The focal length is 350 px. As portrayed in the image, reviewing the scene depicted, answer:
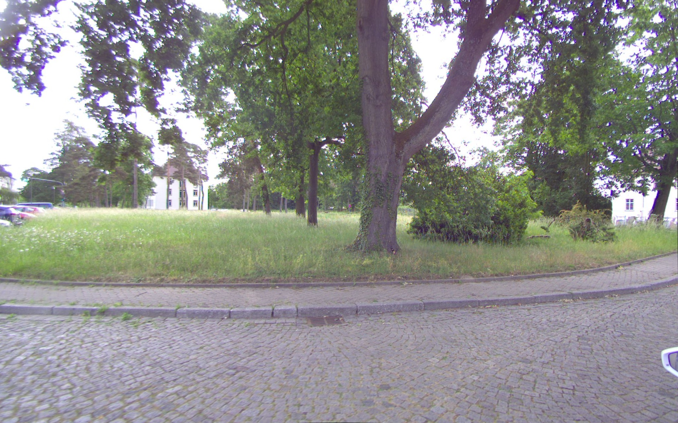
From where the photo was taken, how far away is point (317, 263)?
25.9ft

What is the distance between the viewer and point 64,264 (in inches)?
295

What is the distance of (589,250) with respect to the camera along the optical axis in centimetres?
1225

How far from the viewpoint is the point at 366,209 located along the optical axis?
10116mm

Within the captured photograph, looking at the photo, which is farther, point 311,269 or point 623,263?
point 623,263

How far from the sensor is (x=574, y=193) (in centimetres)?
2870

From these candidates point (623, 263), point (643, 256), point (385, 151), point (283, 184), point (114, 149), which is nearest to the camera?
point (114, 149)

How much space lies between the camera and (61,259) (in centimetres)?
770

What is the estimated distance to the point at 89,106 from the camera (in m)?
6.42

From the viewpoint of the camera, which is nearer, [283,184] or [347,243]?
[347,243]

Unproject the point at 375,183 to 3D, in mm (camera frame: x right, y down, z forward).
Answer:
(974, -822, 9865)

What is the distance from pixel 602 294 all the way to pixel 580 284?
40 cm

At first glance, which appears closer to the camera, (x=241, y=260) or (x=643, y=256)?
(x=241, y=260)

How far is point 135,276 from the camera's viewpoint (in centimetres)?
702

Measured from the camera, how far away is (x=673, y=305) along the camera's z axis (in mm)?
6074

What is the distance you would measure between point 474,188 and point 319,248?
591cm

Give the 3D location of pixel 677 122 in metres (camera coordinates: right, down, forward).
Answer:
(22.37, -5.88, 23.18)

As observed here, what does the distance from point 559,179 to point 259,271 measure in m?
33.8

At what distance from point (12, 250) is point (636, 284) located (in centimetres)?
1388

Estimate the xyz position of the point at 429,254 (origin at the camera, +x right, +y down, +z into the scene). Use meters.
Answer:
(2.34, 1.04, 9.27)

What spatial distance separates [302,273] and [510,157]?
39.7 metres

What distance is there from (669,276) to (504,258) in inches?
148

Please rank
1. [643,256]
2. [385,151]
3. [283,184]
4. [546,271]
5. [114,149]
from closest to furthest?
1. [114,149]
2. [546,271]
3. [385,151]
4. [643,256]
5. [283,184]
